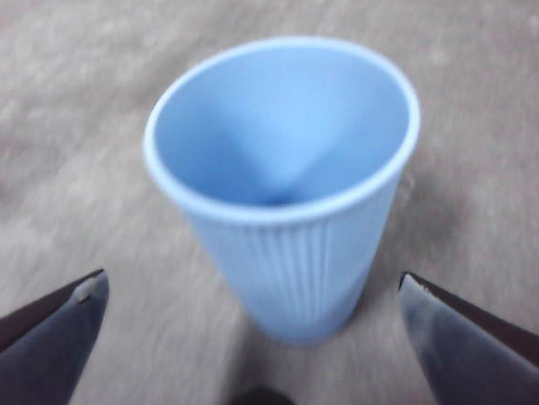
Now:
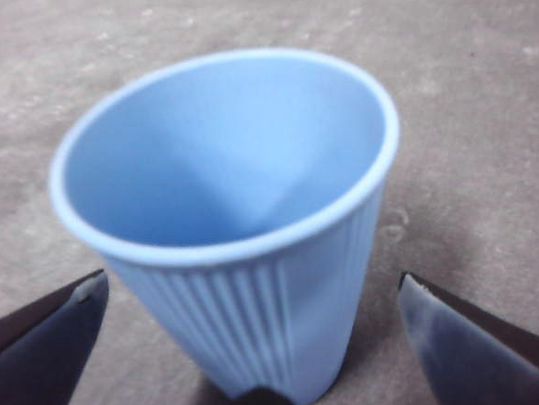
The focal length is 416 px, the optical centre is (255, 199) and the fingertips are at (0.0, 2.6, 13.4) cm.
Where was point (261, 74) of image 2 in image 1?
[299, 62]
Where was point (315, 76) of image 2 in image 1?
[345, 65]
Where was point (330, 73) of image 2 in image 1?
[359, 63]
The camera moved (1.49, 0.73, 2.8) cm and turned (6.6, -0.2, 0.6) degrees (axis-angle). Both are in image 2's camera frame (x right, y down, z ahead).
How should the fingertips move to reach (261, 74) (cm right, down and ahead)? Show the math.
Same point in image 1: (299, 62)
Lens distortion: small
With the camera's turn undone = (299, 62) rotated by (-6.6, 0.2, -0.6) degrees = (298, 113)
Shift in y = 113 - 74 = 39 px
Pixels from centre = 113 - 199 = -86 px
Depth = (focal length * move down - pixels from centre * move ahead) / shift = (416 * 0.73 - (-86) * 2.8) / 39 = (303.68 - (-240.8)) / 39 = 544.48 / 39 = 14.0 cm
Right of the camera = (x - centre x) * depth / focal length = (261 - 255) * 14.0 / 416 = 0.2 cm
Down from the camera = (y - centre y) * depth / focal length = (74 - 199) * 14.0 / 416 = -4.2 cm
Offset = (right, down, depth) - fingertips = (0.2, -4.2, 14.0) - (0.0, 2.6, 13.4) = (0.2, -6.8, 0.6) cm
Is that point where the fingertips would close? no
